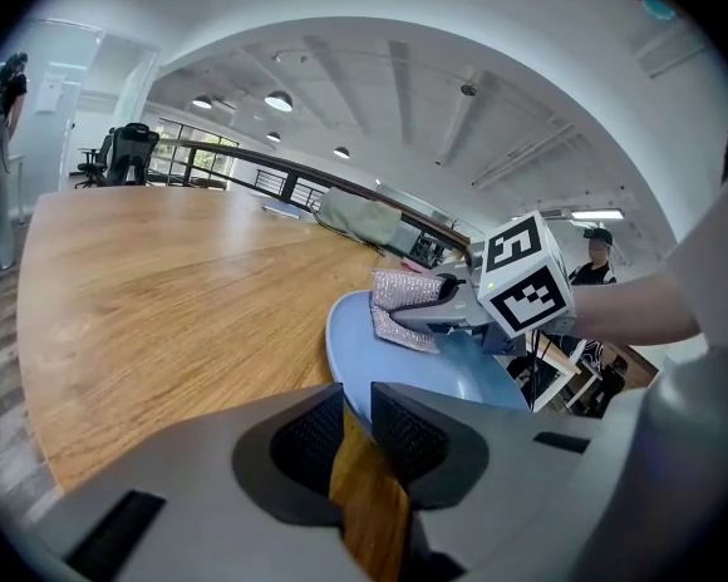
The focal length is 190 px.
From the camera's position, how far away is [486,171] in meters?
3.710

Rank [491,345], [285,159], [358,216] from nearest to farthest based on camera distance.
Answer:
1. [491,345]
2. [358,216]
3. [285,159]

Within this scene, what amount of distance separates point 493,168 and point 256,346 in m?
5.345

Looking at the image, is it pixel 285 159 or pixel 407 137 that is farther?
pixel 407 137

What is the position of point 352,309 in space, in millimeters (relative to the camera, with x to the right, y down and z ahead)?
(-14, 21, 214)

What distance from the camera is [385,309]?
24.2 centimetres

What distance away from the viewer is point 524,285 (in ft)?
0.382

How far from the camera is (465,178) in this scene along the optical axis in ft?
14.285

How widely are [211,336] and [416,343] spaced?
0.696ft

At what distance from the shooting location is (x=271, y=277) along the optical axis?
0.239m

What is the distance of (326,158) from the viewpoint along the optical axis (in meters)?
4.975

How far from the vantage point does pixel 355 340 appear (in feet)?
0.608

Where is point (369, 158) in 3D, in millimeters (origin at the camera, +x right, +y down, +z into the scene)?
(172, -3775, 4723)

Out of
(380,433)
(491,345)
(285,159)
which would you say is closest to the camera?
(380,433)

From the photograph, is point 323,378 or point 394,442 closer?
point 394,442

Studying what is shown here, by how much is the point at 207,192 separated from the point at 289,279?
59.5cm

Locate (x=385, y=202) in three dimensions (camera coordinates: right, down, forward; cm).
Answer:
(10.8, -43.1, 86.5)

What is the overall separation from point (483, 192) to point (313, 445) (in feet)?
20.357

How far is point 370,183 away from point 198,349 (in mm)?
6016

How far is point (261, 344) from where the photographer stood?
0.470 ft

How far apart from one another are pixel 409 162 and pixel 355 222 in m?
5.159

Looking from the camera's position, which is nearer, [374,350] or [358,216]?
[374,350]

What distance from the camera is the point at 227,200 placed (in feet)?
1.664
